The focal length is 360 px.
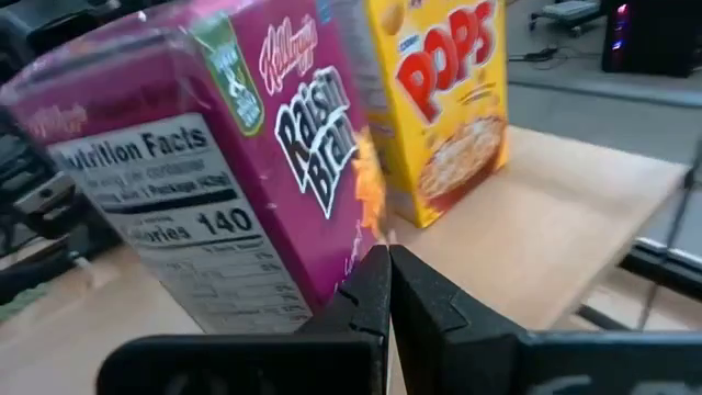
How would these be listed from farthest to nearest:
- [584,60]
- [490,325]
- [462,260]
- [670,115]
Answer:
[584,60]
[670,115]
[462,260]
[490,325]

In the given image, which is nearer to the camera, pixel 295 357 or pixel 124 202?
pixel 295 357

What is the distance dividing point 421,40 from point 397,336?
10.9cm

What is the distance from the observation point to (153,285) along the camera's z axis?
0.441 meters

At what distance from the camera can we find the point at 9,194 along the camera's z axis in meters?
0.208

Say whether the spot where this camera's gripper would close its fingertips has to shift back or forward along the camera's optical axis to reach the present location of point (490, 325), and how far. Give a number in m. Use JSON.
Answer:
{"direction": "back", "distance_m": 0.048}

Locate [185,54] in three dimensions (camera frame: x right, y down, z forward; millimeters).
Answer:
(-35, -29, 73)

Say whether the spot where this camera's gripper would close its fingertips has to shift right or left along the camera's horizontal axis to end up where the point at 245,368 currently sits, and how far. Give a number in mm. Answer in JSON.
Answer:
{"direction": "left", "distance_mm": 22}

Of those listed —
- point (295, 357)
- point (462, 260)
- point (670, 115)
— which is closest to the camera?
point (295, 357)

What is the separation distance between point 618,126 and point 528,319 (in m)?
2.152

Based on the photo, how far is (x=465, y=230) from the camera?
0.564 feet

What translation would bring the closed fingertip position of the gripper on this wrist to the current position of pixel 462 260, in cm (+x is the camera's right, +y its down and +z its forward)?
(3.6, 0.9, 4.9)

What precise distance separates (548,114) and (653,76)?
0.685 m

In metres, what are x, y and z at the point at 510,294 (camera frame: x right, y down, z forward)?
(0.060, 0.038, 0.139)

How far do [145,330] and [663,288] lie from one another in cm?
48.2

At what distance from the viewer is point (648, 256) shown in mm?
278

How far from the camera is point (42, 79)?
0.266 feet

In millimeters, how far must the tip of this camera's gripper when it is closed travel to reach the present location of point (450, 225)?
78

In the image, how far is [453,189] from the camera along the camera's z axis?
0.182m

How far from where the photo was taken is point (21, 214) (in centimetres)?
21.4

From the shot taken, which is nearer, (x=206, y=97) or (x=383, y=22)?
(x=206, y=97)

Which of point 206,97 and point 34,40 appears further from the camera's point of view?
point 34,40

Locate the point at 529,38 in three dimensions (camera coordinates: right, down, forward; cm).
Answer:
(140.4, -129.8, 290.1)

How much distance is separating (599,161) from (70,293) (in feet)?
1.981

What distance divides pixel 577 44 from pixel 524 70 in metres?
0.506

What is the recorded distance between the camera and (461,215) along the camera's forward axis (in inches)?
7.12

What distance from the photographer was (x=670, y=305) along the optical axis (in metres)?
0.259
